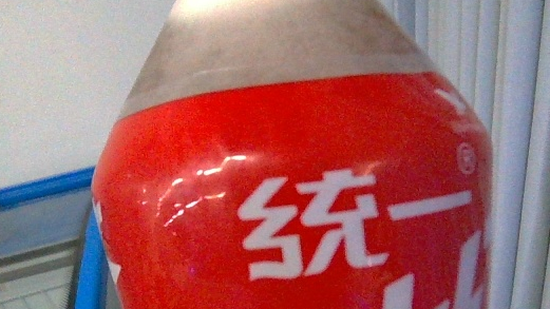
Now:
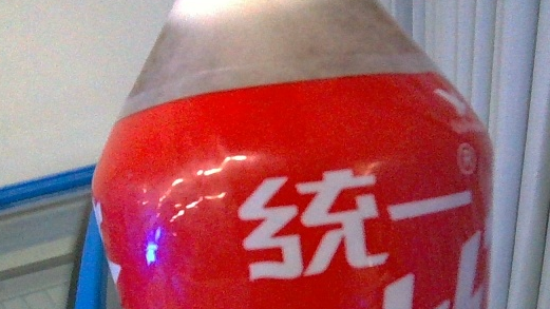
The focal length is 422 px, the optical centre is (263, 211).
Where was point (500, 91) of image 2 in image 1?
[504, 93]
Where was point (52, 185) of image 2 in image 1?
[52, 186]
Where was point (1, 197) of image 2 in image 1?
[2, 198]
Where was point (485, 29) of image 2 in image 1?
[488, 30]
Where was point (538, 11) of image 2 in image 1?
[543, 13]
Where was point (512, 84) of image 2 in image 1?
[516, 87]
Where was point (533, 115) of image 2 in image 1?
[537, 117]
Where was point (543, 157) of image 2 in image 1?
[547, 160]
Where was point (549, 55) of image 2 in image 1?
out of view
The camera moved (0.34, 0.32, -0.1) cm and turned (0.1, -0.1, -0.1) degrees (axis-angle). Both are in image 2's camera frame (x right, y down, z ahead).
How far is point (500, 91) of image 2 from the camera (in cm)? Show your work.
Match in image 1: (504, 93)
Lens distortion: small
Without the rotation = (504, 93) rotated by (-0.1, 0.1, 0.1) degrees = (505, 94)
Disparity in x = 505 - 500 = 5 px, too small to triangulate
Depth by eye ≈ 36.2 cm
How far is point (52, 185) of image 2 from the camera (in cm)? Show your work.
Match in image 1: (52, 186)
Lens distortion: small
Without the rotation = (52, 186) rotated by (-0.1, 0.1, 0.1) degrees = (53, 186)
Disparity in x = 53 - 52 = 1 px, too small to triangulate
Depth by eye ≈ 78.7 cm
